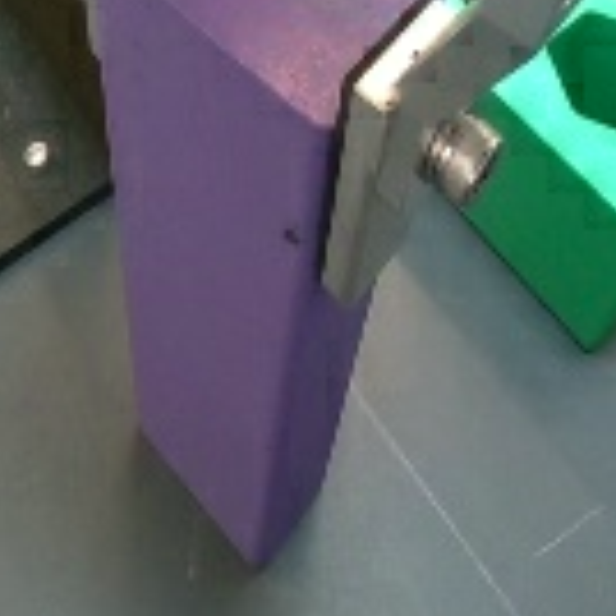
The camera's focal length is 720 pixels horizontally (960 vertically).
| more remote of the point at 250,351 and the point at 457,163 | the point at 250,351 |
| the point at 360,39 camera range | 120 mm |
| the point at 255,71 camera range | 115 mm |
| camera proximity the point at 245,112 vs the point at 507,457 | the point at 245,112 |
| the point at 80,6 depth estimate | 249 mm |
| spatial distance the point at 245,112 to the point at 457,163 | 35 mm |
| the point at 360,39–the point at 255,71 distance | 19 mm |
